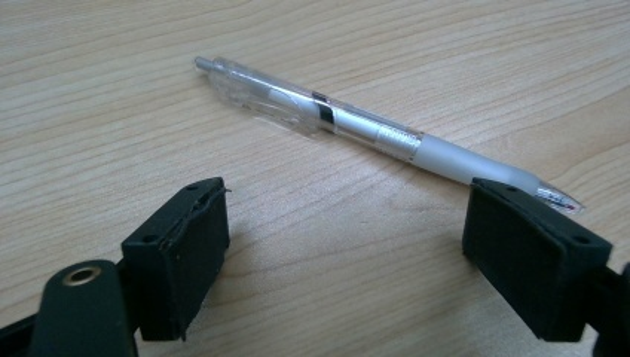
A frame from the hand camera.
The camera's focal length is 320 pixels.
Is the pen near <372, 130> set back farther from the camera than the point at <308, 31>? No.
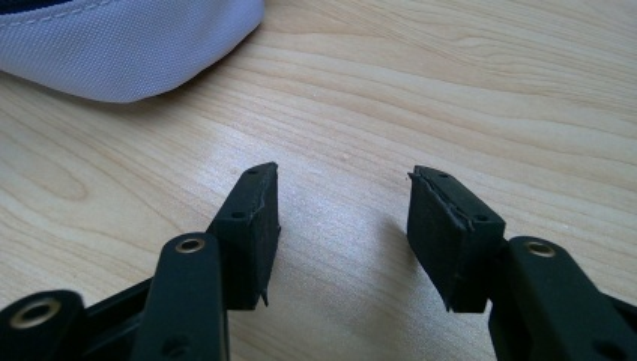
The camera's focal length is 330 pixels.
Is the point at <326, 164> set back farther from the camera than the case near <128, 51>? Yes.
